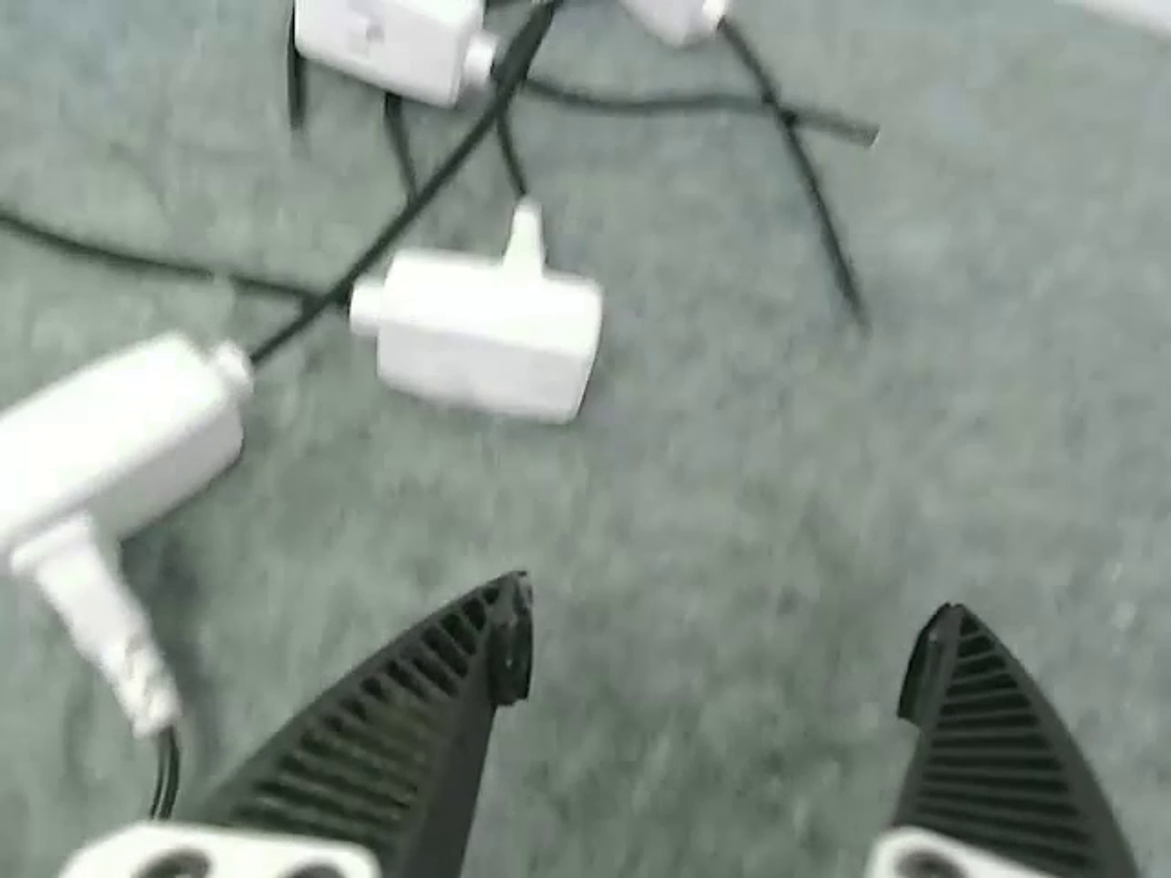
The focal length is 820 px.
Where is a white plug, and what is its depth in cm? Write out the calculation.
Position in the image: (425, 50)
Opposite edges: (300, 53), (494, 53)
Apparent size = 494 − 300 = 194 px
Physical size ≈ 5.6 cm
Distance = focal length × physical size ÷ apparent size = 820 × 5.6 ÷ 194 = 23.7 cm
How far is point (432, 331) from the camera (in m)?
0.181
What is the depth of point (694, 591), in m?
0.190
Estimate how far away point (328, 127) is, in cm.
23.0
